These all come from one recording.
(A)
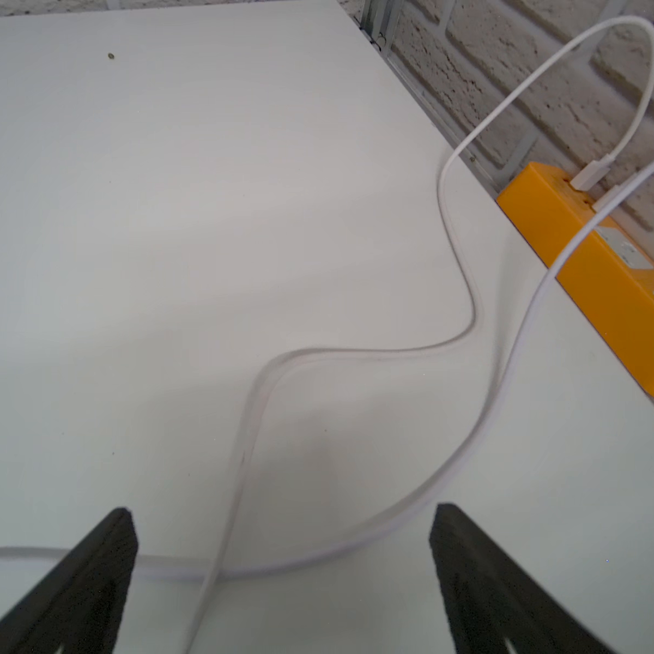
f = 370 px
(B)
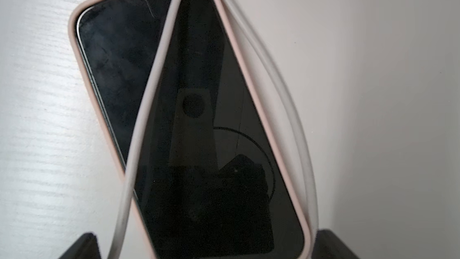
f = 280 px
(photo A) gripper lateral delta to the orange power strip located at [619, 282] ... right 19.3 cm
